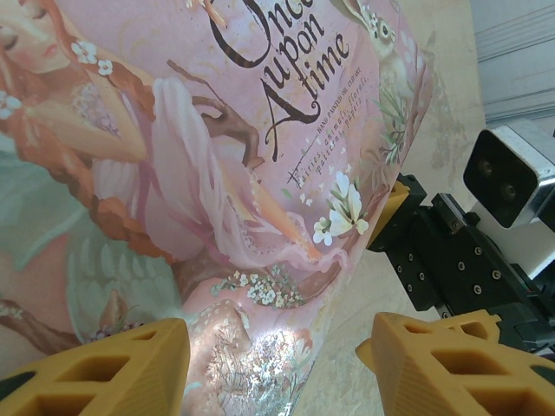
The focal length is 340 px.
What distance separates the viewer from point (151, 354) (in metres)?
0.07

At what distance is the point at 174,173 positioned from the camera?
10.0cm

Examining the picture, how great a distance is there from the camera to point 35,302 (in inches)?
3.02

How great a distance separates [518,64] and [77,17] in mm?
674

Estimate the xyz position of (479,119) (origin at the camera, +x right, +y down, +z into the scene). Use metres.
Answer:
(0.322, -0.136, 0.526)

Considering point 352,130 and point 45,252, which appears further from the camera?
point 352,130

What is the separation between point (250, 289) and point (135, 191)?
5.1 cm

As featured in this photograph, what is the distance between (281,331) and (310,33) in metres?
0.12

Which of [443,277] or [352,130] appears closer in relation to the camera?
[352,130]

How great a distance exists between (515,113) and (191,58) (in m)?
0.65

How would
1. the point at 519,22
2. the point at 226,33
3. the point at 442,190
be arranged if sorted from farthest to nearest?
the point at 519,22, the point at 442,190, the point at 226,33

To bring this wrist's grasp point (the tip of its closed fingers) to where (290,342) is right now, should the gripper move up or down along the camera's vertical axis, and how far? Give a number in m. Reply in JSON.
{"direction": "down", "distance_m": 0.018}

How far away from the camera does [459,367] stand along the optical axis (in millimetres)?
71

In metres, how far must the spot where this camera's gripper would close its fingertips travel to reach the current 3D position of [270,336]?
0.03

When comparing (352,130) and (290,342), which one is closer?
(290,342)

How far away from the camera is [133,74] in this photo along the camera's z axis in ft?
0.30

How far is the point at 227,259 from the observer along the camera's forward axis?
0.11 m

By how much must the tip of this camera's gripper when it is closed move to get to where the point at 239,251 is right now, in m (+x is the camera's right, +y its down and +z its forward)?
(-0.012, -0.019, 0.022)

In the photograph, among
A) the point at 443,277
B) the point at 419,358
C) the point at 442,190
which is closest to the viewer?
the point at 419,358

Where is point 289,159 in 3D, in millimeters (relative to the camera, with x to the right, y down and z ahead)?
(6, -18, 132)

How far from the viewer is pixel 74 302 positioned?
0.268 ft

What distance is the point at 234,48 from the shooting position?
11.5 cm

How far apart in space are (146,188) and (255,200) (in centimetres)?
3.9

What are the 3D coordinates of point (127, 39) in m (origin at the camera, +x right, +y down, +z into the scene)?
(-0.040, -0.046, 0.092)

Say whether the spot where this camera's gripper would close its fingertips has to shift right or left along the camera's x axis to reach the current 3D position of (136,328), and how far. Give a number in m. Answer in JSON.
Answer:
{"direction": "left", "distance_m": 0.035}

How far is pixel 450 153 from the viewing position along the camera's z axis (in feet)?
1.47

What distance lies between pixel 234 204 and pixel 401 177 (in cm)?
15.2
